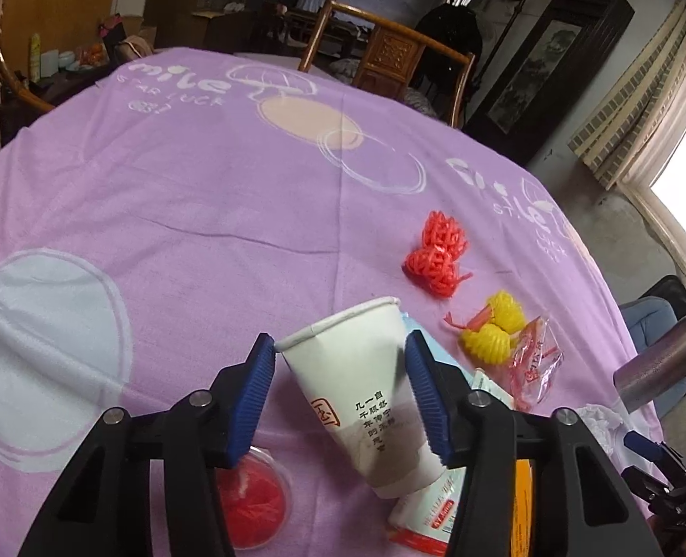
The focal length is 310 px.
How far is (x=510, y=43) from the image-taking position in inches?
56.70

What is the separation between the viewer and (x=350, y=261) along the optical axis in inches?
9.36

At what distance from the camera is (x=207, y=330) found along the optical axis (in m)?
0.161

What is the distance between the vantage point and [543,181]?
1.371 meters

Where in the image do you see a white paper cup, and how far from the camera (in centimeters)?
(366, 392), 11.1 centimeters

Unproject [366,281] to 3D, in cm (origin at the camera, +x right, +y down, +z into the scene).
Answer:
(1.7, 0.2, 22.9)

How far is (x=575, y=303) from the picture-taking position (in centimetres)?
34.3

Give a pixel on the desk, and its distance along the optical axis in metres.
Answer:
(165,202), 0.204 metres

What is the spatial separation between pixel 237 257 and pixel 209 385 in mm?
91

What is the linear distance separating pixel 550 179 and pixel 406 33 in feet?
3.642

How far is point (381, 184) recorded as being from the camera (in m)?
0.332

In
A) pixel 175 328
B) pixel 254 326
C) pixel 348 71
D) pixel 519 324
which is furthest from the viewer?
pixel 348 71

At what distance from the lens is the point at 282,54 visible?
229.4 centimetres

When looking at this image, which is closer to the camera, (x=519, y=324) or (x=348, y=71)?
(x=519, y=324)

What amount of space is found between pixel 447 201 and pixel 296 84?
0.345m

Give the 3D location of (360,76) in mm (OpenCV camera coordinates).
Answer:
(60, -680, 882)

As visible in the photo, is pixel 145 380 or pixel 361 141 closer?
pixel 145 380

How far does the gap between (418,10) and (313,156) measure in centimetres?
480.9

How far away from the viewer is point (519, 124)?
1.369m
